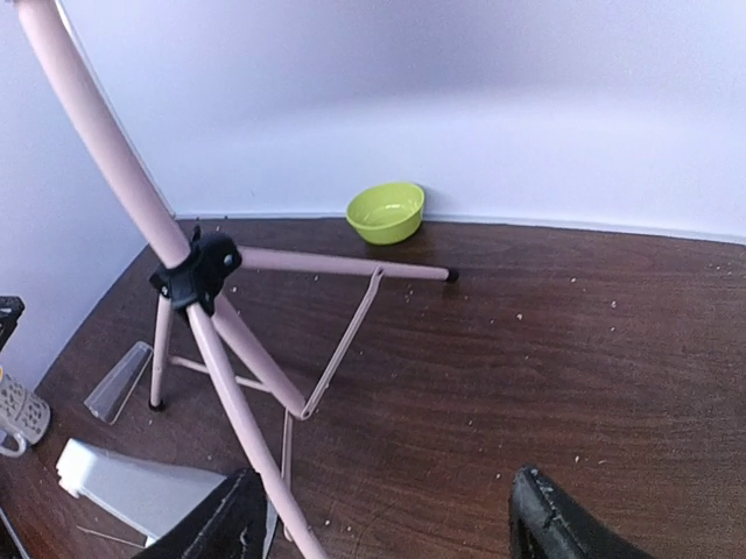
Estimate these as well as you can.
the pink music stand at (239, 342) left-right relation to gripper: left
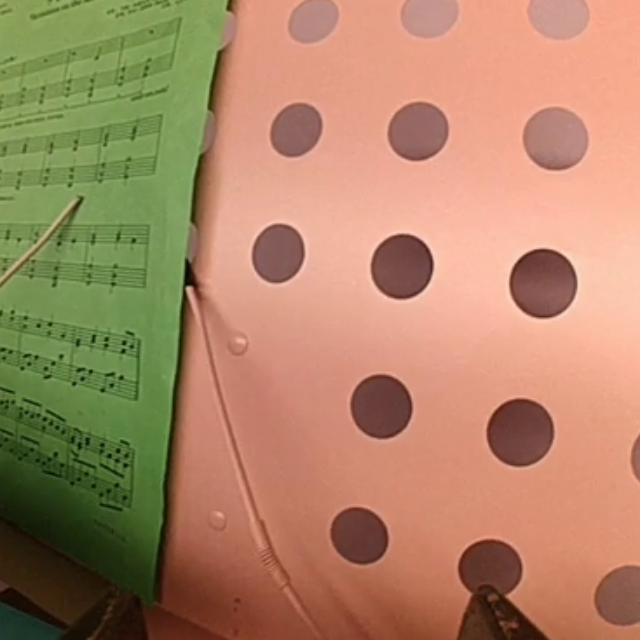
the green sheet at (82, 53) left-right relation to gripper: left
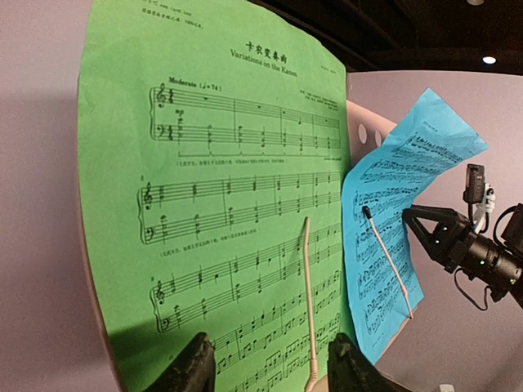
the blue sheet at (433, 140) left-right relation to gripper: right
